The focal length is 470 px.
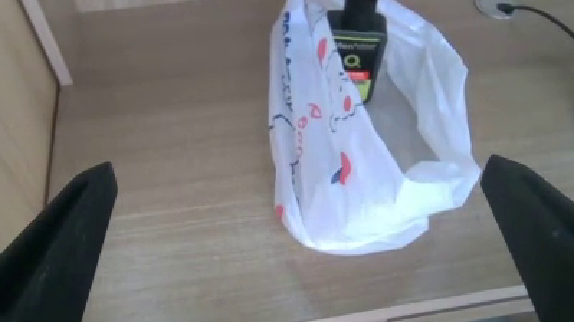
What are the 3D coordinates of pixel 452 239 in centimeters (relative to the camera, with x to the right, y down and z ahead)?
(15.1, 7.3, 44.3)

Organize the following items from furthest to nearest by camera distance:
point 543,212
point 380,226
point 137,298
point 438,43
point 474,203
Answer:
point 438,43 > point 474,203 > point 137,298 > point 380,226 > point 543,212

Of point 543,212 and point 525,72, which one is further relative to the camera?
point 525,72

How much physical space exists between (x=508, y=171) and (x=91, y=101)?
498mm

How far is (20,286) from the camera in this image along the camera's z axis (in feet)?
0.27

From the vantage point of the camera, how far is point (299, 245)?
1.410 feet

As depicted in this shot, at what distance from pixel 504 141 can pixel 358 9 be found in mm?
214

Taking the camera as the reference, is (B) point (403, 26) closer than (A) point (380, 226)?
No

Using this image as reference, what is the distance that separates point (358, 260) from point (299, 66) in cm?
18.3

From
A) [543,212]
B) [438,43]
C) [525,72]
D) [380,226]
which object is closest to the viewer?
[543,212]

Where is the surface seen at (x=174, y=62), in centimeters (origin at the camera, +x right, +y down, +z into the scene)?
(-13.8, -12.0, 57.6)

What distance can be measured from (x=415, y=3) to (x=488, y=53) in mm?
125

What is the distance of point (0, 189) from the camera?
0.36 m

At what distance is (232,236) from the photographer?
0.43m

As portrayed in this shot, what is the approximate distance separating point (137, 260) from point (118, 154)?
12.8 centimetres

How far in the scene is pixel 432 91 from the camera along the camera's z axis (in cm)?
51.1

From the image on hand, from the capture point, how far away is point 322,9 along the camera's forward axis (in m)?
0.48

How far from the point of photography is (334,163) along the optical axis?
0.36 m

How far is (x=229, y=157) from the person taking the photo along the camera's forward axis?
48.9 cm

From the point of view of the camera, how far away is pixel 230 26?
621 mm

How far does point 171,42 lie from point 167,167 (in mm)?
200

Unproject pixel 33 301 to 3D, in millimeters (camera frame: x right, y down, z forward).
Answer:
(-45, 25, 79)

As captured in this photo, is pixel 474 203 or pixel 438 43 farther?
pixel 438 43
